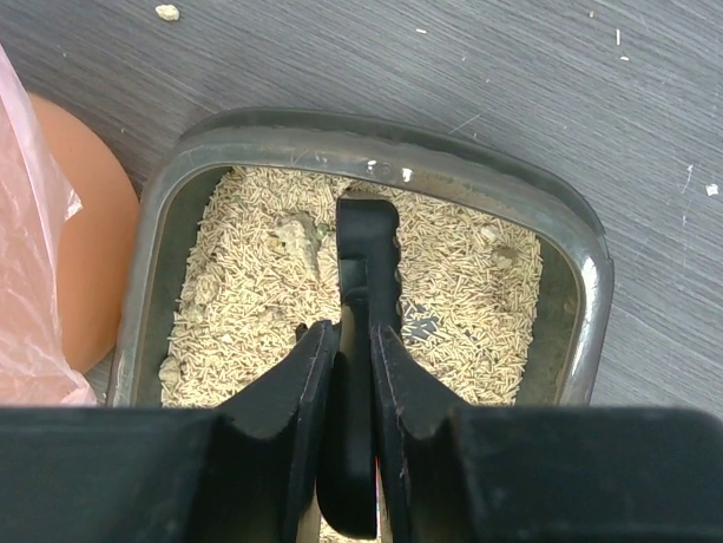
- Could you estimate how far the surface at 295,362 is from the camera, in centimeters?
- 10.4 cm.
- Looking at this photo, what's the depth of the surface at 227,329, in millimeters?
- 302 mm.
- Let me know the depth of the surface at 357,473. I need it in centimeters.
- 9.2 cm.
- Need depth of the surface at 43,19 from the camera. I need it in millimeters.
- 316 mm.
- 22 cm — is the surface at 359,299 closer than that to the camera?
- Yes.
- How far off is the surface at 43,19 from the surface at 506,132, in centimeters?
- 32.5 cm.
